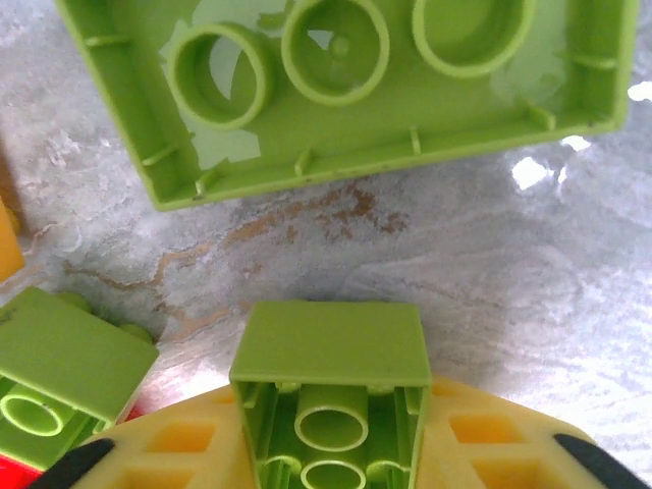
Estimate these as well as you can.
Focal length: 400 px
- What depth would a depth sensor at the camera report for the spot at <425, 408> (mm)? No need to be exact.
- Looking through the camera, the spot at <425, 408> is about 65 mm away.
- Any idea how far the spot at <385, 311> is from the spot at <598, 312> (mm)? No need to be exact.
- The actual distance between the spot at <385, 311> and the spot at <598, 312> is close to 42 mm.
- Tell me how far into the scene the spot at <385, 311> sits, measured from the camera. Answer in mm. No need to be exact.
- The z-distance from the camera to the spot at <385, 311> is 75 mm.
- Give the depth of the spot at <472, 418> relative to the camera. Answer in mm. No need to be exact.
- Measured from the camera, the spot at <472, 418> is 71 mm away.
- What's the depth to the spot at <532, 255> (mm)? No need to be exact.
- From where the picture was taken, the spot at <532, 255> is about 72 mm away.
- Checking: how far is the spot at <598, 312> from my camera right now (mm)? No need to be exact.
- The camera sees the spot at <598, 312> at a depth of 76 mm.
